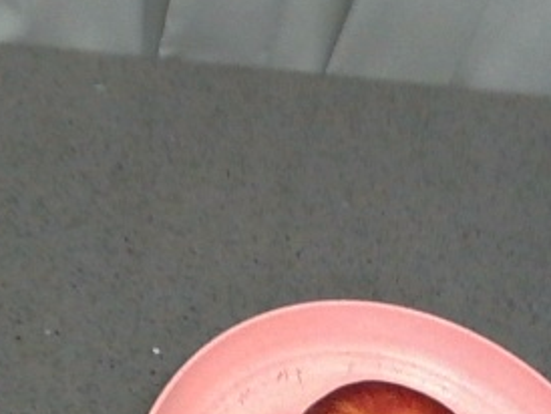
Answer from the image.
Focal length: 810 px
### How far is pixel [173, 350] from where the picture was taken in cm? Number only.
39.7

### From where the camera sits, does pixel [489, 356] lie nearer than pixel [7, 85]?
Yes.

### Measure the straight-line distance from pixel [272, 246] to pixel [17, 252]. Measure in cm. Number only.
14.3

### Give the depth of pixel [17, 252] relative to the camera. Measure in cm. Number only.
42.2

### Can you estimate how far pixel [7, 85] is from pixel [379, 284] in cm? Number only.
27.4

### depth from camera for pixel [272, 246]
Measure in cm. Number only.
46.5

